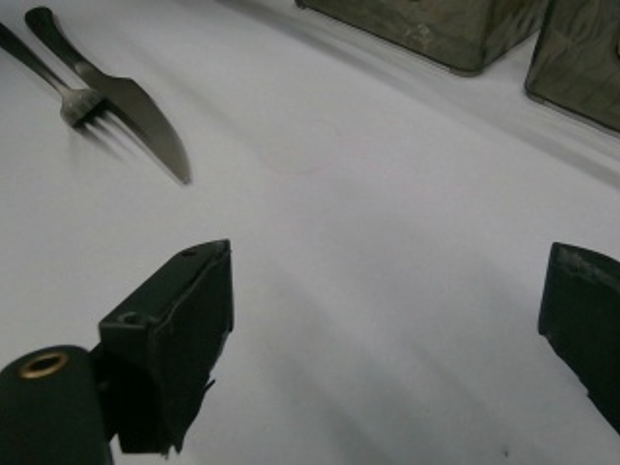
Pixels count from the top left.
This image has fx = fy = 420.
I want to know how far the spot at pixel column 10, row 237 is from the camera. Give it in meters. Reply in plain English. Along the camera's viewing axis, the spot at pixel column 10, row 237 is 0.183 meters out.
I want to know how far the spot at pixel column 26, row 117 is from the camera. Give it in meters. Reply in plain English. Along the camera's viewing axis, the spot at pixel column 26, row 117 is 0.238 meters out.
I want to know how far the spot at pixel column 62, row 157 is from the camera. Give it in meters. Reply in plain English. Along the camera's viewing axis, the spot at pixel column 62, row 157 is 0.212 meters out.
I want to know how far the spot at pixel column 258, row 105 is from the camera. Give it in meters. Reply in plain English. Along the camera's viewing axis, the spot at pixel column 258, row 105 is 0.222 meters out.
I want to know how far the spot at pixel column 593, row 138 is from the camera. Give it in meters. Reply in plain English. Along the camera's viewing axis, the spot at pixel column 593, row 138 is 0.179 meters out.
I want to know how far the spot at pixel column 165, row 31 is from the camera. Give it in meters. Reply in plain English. Along the camera's viewing axis, the spot at pixel column 165, row 31 is 0.285 meters out.
